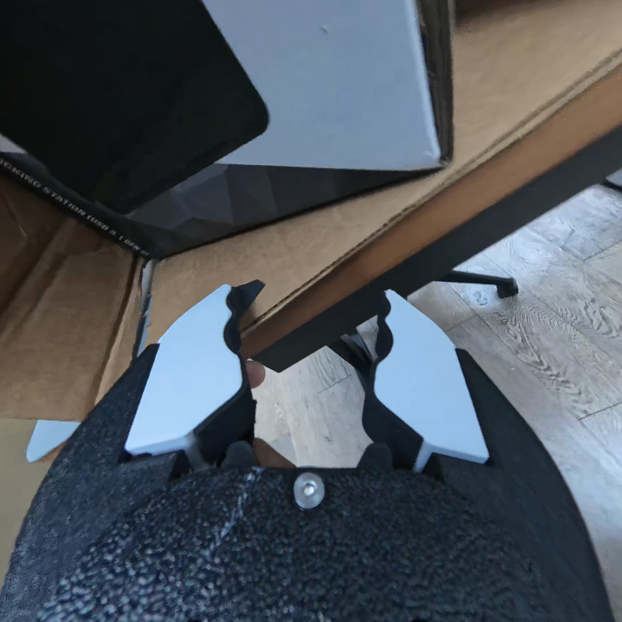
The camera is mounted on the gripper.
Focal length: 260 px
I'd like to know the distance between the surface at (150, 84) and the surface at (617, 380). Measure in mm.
Around 1034 millimetres.

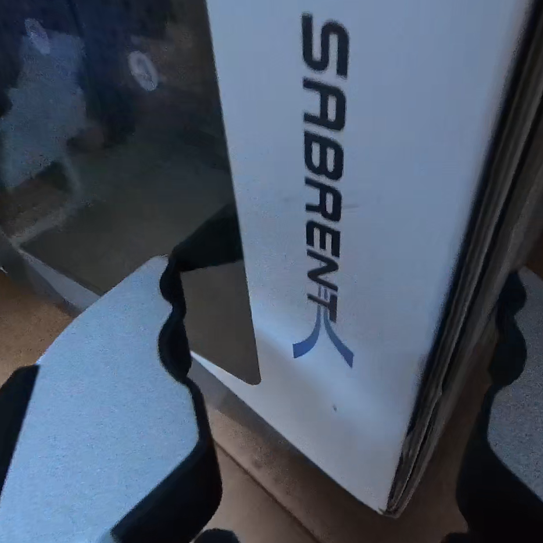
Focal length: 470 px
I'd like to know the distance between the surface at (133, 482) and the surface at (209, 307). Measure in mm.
Around 72 millimetres.

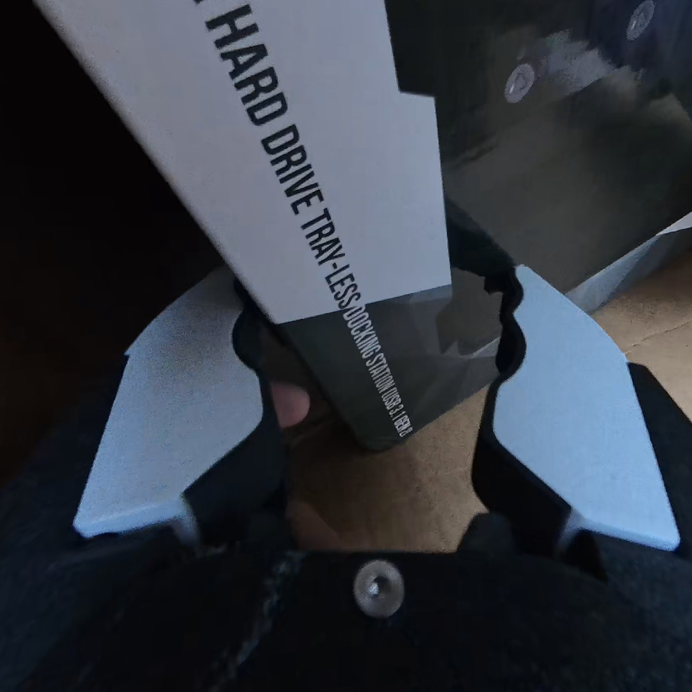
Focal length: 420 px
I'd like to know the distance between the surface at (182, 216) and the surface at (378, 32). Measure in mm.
Around 134 millimetres.

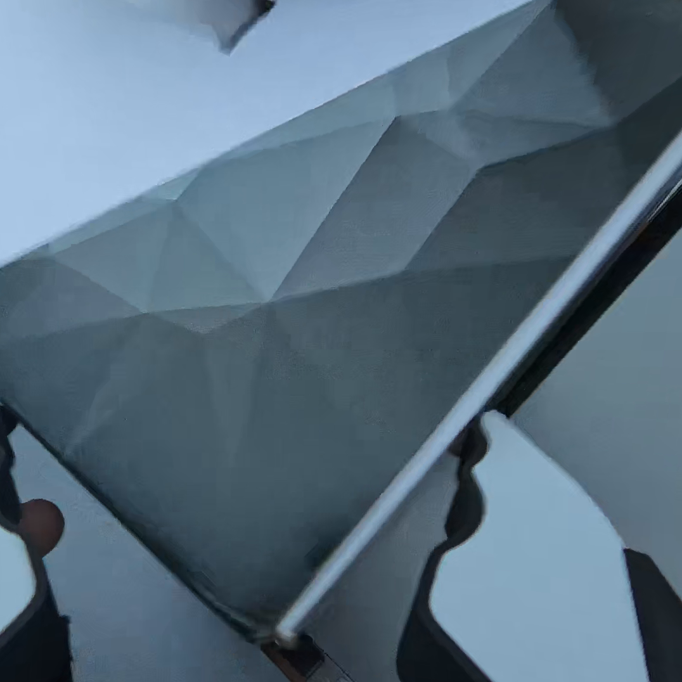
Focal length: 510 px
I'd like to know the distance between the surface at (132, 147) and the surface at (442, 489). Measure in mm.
Around 274 millimetres.

